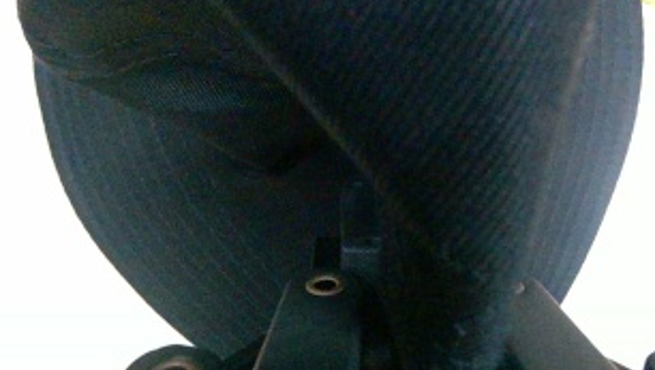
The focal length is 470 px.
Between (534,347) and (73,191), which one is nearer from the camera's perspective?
(534,347)

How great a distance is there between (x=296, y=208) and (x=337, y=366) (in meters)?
0.104

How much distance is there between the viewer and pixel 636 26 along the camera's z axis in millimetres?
170

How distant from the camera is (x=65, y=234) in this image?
190mm

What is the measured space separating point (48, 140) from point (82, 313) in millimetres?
70

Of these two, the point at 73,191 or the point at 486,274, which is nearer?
the point at 486,274

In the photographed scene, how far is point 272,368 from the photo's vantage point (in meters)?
0.060

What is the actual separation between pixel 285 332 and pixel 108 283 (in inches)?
5.81

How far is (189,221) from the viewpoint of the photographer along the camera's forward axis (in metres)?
0.174

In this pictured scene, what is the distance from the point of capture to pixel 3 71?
19.2 cm

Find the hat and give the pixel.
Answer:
(341, 101)

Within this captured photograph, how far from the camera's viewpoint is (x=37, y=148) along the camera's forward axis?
0.626 ft

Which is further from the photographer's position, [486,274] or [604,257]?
[604,257]

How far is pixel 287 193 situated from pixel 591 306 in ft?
0.442

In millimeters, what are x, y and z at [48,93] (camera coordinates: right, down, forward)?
(-108, -36, 184)

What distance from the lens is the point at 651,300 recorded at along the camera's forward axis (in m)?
0.187

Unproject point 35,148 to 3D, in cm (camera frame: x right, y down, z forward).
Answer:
(-11.7, -1.5, 19.1)

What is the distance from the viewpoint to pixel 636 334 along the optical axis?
0.187 m
